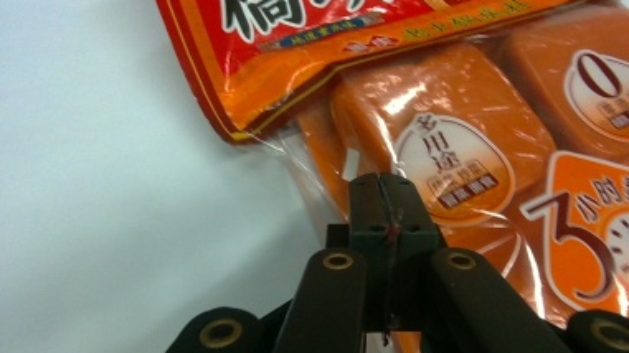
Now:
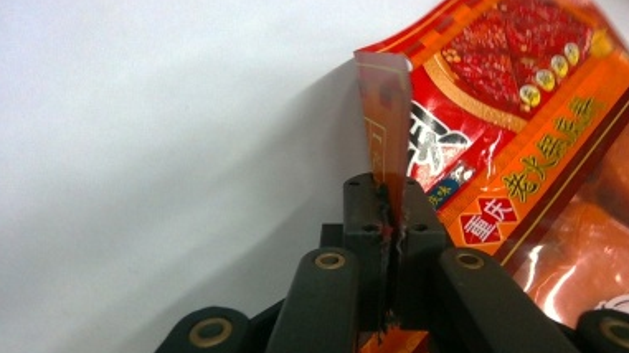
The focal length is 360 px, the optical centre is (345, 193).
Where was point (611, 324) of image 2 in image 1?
on the gripper
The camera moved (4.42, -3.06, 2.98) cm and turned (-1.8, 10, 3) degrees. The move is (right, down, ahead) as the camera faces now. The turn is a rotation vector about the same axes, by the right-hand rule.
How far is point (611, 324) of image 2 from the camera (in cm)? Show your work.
In image 1: it moves with the camera, so can't triangulate
Depth ≈ 5.5 cm
